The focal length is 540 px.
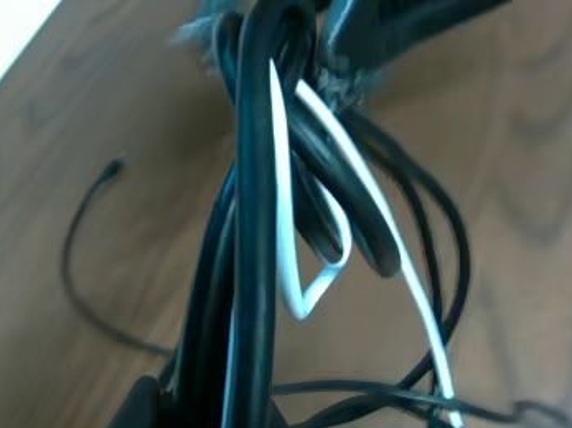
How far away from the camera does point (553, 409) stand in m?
0.34

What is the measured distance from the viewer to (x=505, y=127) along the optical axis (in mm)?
466

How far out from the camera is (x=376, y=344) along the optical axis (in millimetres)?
376

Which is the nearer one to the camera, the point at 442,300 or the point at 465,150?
the point at 442,300

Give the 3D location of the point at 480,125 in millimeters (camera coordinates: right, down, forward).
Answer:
(157, -72, 470)

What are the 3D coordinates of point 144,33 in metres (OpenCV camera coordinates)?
(-0.162, -0.207, 0.596)

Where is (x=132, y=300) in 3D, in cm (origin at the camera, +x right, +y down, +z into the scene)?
(-12.1, 6.8, 41.0)

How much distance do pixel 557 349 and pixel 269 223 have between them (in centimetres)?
34.6

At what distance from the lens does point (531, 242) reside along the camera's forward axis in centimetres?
40.7

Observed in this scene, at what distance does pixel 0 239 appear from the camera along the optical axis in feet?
1.50

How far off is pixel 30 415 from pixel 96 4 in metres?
0.50

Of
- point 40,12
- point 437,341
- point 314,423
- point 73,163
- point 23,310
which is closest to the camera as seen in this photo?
point 314,423

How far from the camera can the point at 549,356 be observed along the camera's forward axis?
1.190ft

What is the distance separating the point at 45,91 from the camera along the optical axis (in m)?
0.56

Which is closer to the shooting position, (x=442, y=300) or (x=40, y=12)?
(x=442, y=300)

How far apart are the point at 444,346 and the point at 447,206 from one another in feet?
0.36

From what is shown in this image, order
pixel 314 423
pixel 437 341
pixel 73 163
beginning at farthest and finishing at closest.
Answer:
pixel 73 163 > pixel 437 341 > pixel 314 423

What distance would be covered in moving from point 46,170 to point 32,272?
0.11 m

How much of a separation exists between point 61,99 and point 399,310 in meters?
0.41

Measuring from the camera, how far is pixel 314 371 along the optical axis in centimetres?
36.9

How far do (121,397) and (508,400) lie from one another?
252mm

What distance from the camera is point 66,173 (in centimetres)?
49.2

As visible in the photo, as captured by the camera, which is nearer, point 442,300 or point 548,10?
point 442,300
